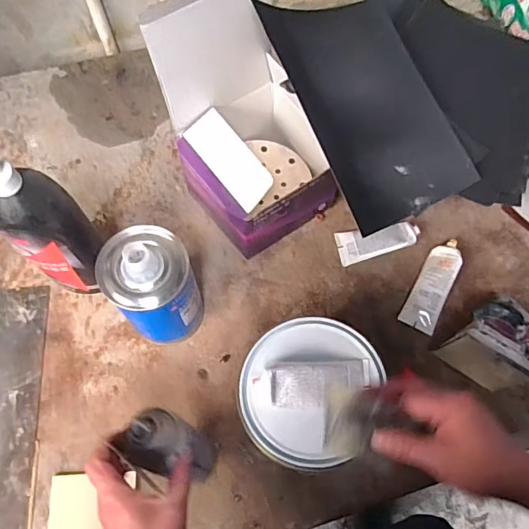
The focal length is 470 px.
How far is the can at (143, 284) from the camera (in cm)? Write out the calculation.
Edge pixels: (153, 224), (153, 342)
Actual size ≈ 14.2 cm
Size in the image = 342 - 224 = 118 px
Depth = focal length × actual size / size in the image = 470 × 14.2 / 118 = 56.6 cm
